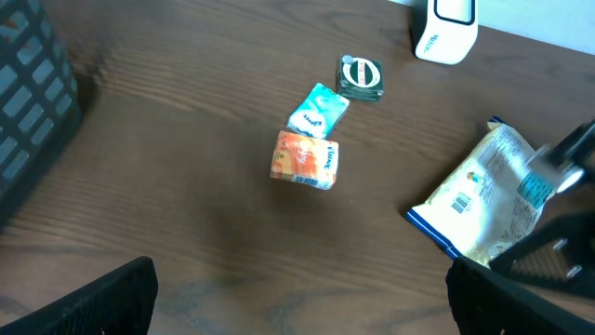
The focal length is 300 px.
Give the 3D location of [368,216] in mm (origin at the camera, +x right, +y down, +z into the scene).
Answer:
(81, 58, 358)

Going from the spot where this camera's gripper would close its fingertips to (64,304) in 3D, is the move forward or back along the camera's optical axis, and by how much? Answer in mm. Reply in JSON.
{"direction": "back", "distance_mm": 28}

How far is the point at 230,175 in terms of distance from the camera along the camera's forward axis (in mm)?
348

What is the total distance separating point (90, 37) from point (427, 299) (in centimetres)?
53.0

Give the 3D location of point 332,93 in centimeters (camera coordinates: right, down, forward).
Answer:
(4.2, -9.6, 39.2)

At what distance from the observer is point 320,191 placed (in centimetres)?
36.1

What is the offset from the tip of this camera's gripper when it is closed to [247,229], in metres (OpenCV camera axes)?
(-0.055, 0.032, 0.228)

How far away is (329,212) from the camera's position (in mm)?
351

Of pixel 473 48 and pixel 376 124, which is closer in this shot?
pixel 376 124

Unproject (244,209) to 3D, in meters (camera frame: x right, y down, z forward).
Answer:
(-0.062, 0.046, 0.333)

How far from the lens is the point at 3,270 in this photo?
0.266m

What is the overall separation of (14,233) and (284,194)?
261 millimetres

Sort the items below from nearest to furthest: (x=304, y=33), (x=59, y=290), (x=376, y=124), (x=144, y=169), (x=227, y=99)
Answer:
(x=59, y=290) → (x=144, y=169) → (x=227, y=99) → (x=376, y=124) → (x=304, y=33)

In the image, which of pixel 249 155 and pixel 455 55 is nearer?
pixel 249 155

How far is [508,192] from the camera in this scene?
37.5 centimetres

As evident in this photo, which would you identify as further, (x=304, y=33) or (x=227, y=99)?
(x=304, y=33)

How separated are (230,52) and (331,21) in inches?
7.44

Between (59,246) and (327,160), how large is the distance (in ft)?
0.916

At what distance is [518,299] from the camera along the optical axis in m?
0.067

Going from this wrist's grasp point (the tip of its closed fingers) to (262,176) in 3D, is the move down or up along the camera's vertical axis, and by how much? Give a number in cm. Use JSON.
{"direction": "up", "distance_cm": 2.4}

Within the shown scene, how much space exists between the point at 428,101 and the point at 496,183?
16.0 cm

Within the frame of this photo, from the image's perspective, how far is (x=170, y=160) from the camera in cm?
34.2

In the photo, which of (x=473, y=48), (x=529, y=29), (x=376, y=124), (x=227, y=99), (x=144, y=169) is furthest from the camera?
(x=529, y=29)

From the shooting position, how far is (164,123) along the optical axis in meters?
0.362

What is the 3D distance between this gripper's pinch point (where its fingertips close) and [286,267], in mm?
230

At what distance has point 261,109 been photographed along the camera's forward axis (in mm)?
399

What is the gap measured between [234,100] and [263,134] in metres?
0.064
